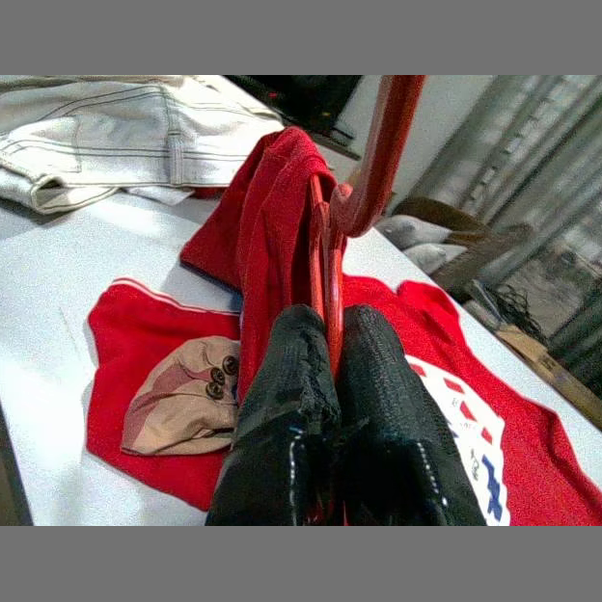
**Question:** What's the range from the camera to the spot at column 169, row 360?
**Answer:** Approx. 230 millimeters.

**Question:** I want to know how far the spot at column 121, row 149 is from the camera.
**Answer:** Approx. 382 millimeters.

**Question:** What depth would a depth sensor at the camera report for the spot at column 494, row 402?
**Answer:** Approx. 431 millimeters.

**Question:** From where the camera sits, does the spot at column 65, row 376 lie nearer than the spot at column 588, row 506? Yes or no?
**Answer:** Yes.

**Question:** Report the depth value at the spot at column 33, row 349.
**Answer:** Approx. 219 millimeters.

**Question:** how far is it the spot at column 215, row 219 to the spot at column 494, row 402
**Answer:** Approx. 351 millimeters.

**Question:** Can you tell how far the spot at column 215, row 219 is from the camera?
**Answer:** Approx. 310 millimeters.

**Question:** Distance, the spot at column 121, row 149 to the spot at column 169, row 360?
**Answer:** Approx. 257 millimeters.

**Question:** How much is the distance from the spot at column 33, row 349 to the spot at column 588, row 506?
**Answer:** Approx. 482 millimeters.

